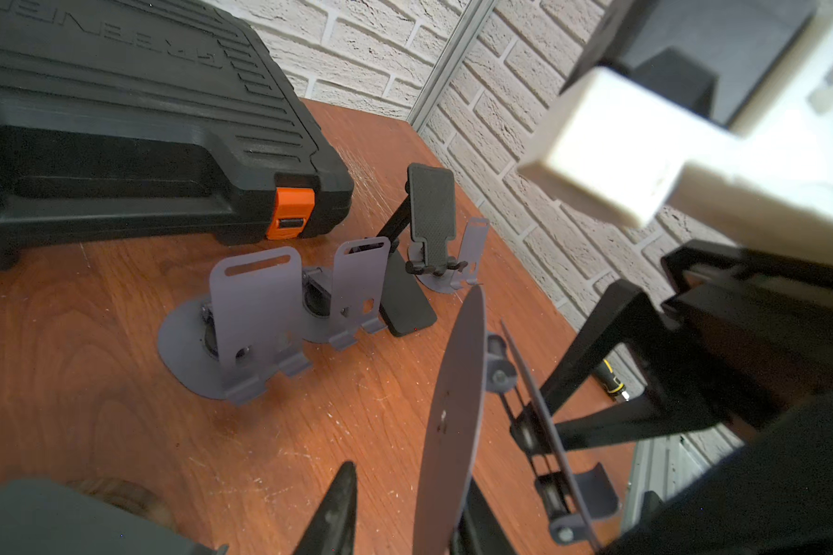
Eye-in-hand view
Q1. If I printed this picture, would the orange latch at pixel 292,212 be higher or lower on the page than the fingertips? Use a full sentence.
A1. The orange latch at pixel 292,212 is higher in the picture.

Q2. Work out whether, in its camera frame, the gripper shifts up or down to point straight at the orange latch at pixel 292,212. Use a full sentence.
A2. Seen from the hand camera, aiming at the orange latch at pixel 292,212 calls for a shift up.

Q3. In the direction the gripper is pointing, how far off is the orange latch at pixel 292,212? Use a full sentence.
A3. The axial distance from the jaws to the orange latch at pixel 292,212 is 219 mm.

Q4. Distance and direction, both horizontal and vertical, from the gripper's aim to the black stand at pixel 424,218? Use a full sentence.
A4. To line the gripper up with the black stand at pixel 424,218, it should move 19 mm to the right and 10 mm up.

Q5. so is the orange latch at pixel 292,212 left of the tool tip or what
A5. yes

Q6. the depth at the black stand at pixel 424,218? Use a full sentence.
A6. In camera coordinates, the black stand at pixel 424,218 has a depth of 298 mm.

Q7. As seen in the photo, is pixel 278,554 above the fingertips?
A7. No.

